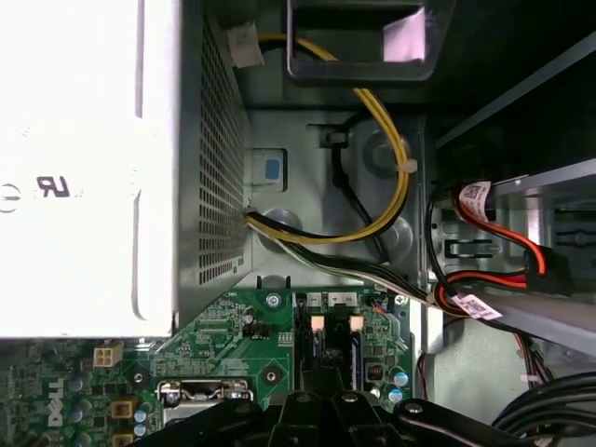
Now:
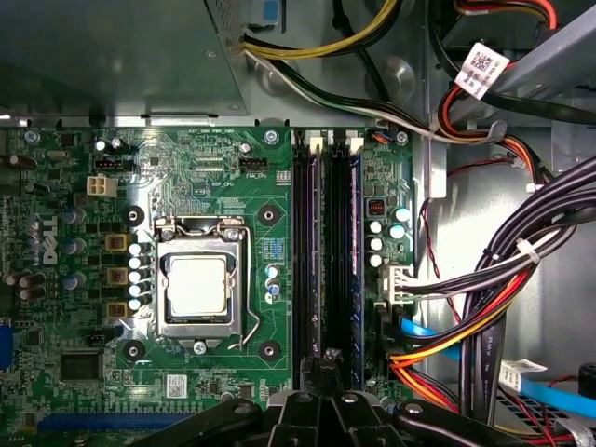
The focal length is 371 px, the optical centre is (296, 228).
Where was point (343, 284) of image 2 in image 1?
hidden
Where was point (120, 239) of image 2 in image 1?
[126, 406]
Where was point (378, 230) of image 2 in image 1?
[377, 397]
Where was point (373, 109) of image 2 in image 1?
[373, 275]
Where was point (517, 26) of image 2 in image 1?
[508, 204]
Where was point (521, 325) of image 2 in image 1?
out of view
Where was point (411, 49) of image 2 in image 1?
[408, 206]
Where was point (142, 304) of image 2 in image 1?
out of view
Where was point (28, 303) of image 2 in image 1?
out of view
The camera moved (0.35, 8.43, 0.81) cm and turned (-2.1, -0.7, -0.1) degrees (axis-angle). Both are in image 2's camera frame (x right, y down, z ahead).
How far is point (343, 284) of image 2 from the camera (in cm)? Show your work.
In image 1: hidden, so can't triangulate
Depth by eye ≈ 19.9 cm
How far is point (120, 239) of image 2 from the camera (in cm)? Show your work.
In image 1: (126, 406)
Lens distortion: small
Corrected for the turn = (126, 406) rotated by (2.1, 0.7, 0.1) degrees = (134, 388)
Parallax in y = 388 − 239 = 149 px
Pixels from centre = 388 − 228 = 160 px
Depth = (focal length × move down − pixels from centre × move ahead) ÷ parallax = (371 × 8.43 − 160 × 0.81) ÷ 149 = (3127.53 − 129.6) ÷ 149 = 2997.93 ÷ 149 = 20.1 cm
